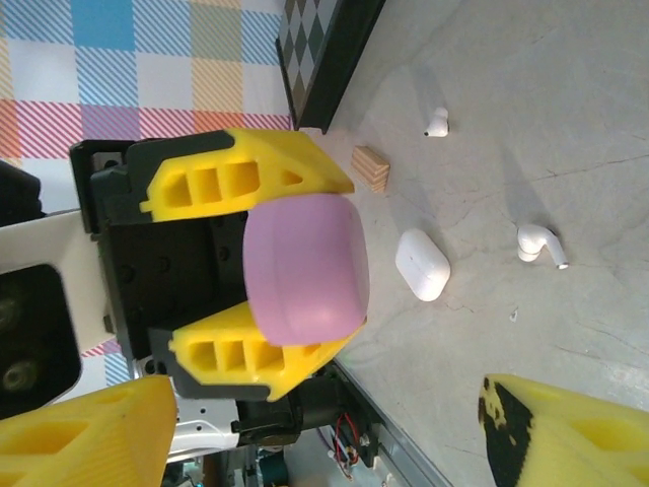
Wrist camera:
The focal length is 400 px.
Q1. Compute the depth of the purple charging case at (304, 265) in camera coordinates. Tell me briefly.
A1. That's 100 mm.

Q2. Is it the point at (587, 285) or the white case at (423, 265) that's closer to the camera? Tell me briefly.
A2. Should be the point at (587, 285).

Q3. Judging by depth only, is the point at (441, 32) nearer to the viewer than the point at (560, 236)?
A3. No

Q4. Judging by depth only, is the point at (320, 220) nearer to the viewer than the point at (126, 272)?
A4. Yes

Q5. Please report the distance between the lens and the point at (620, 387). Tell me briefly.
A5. About 197 mm.

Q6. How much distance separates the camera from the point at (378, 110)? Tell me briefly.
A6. Approximately 409 mm.

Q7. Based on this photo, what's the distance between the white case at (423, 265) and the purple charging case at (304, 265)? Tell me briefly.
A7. I'd say 233 mm.

